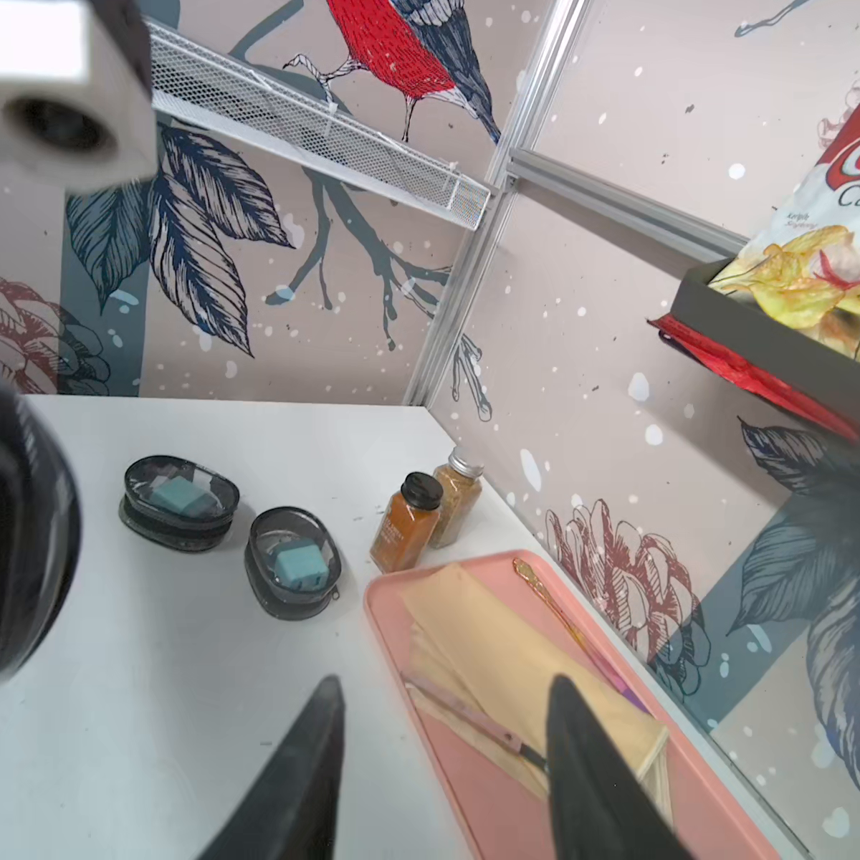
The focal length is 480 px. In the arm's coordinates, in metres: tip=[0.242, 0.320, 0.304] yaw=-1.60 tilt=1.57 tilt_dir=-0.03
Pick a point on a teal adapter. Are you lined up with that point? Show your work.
Teal adapter: at (299, 567)
Going straight down, the gripper lands: below the picture
Offset right in the picture: about -0.035 m
Offset up in the picture: about 0.283 m
Picture right, in the arm's axes = (cos(yaw), sin(yaw)) = (cos(-1.60), sin(-1.60)) = (-0.029, -1.000)
Picture up, in the arm's axes = (-sin(yaw), cos(yaw)) = (1.000, -0.029)
Move = offset right * picture right + offset up * picture up = -0.035 * (-0.029, -1.000) + 0.283 * (1.000, -0.029) = (0.284, 0.027) m
Goal = tip + move = (0.242, 0.320) + (0.284, 0.027) = (0.526, 0.347) m
Length of the move = sqrt(0.284^2 + 0.027^2) = 0.285 m
Lined up (within 0.02 m)? 0.285 >= 0.02, so no
